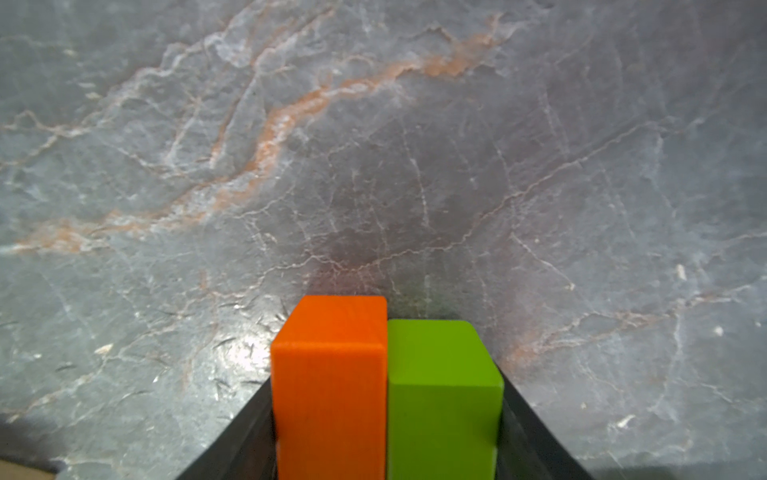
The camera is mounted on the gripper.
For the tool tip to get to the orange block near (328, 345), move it 2 centimetres left, 3 centimetres up and 1 centimetre back.
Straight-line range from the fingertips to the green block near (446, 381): 3 centimetres.
